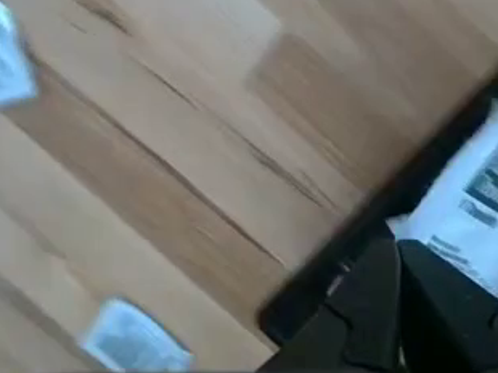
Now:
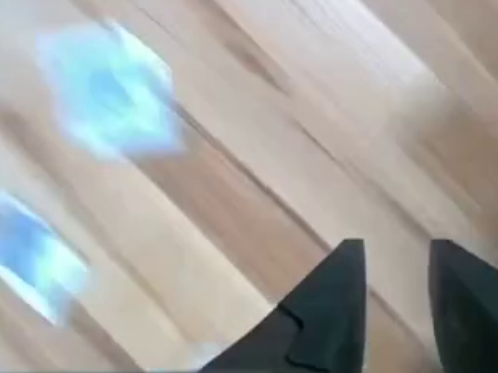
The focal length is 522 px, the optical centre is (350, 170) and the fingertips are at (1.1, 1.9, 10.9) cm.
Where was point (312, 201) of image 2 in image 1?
[173, 143]
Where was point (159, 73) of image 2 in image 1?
[17, 27]
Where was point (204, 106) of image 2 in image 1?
[62, 57]
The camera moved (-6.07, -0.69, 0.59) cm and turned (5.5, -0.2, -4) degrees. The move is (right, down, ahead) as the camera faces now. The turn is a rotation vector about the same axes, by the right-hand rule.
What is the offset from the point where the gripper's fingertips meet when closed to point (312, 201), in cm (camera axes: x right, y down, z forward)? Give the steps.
Match in image 1: (173, 143)
Lens distortion: small
Without the rotation = (173, 143) rotated by (-5.5, 0.2, 4) degrees = (176, 181)
Parallax in x = 176 - 312 = -136 px
Pixels from centre = 176 - 350 = -174 px
Depth = (focal length · move right - pixels from centre · move ahead) / parallax = (522 · (-6.07) - (-174) · 0.59) / (-136) = (-3168.54 - (-102.66)) / (-136) = -3065.88 / (-136) = 22.5 cm
Right of the camera = (x - centre x) · depth / focal length = (312 - 350) · 22.5 / 522 = -1.6 cm
Down from the camera = (y - centre y) · depth / focal length = (201 - 170) · 22.5 / 522 = 1.3 cm
Offset = (right, down, depth) - fingertips = (-1.6, 1.3, 22.5) - (1.1, 1.9, 10.9) = (-2.7, -0.6, 11.6) cm
Between the fingers? no
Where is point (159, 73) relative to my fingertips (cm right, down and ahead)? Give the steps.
Match in image 1: (17, 27)
Lens distortion: small
Without the rotation = (17, 27) rotated by (-5.5, 0.2, 4) degrees = (36, 58)
Parallax in x = 36 - 159 = -123 px
Pixels from centre = 36 - 350 = -314 px
Depth = (focal length · move right - pixels from centre · move ahead) / parallax = (522 · (-6.07) - (-314) · 0.59) / (-123) = (-3168.54 - (-185.26)) / (-123) = -2983.28 / (-123) = 24.3 cm
Right of the camera = (x - centre x) · depth / focal length = (159 - 350) · 24.3 / 522 = -8.9 cm
Down from the camera = (y - centre y) · depth / focal length = (73 - 170) · 24.3 / 522 = -4.5 cm
Offset = (right, down, depth) - fingertips = (-8.9, -4.5, 24.3) - (1.1, 1.9, 10.9) = (-10.0, -6.4, 13.4) cm
Between the fingers? no
